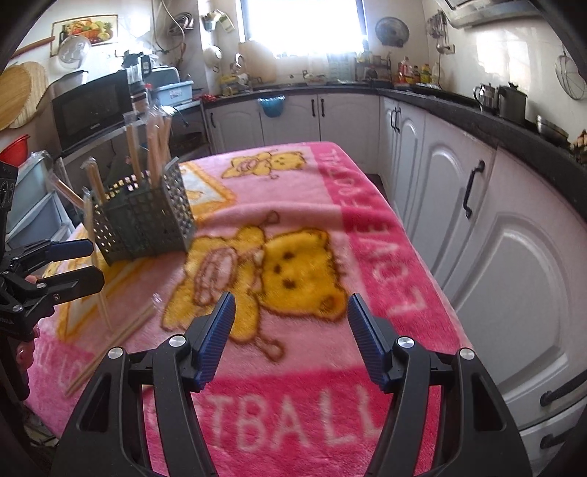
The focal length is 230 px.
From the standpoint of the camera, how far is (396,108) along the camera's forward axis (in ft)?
2.809

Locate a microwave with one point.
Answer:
[91,106]

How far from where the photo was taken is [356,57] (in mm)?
1353

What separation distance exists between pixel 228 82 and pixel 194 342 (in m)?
2.166

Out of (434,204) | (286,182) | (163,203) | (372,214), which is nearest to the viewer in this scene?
(163,203)

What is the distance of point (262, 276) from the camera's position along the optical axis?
0.826ft

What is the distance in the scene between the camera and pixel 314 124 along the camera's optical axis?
1.366m

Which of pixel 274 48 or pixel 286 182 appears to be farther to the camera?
pixel 274 48

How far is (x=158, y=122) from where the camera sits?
197 mm

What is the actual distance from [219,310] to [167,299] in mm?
181

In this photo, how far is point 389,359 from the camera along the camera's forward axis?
0.069 metres

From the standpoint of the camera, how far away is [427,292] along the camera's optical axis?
20.6cm

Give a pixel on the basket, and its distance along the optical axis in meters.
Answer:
(143, 217), 0.256 meters

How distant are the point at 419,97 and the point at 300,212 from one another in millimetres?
588

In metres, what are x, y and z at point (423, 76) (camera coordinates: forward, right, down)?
(1.094, 0.972, -1.212)

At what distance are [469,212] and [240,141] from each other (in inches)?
61.41

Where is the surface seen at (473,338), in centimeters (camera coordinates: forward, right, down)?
(29.5, 34.8, 18.6)

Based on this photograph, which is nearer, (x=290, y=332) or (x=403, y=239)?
(x=290, y=332)

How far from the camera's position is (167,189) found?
0.812ft
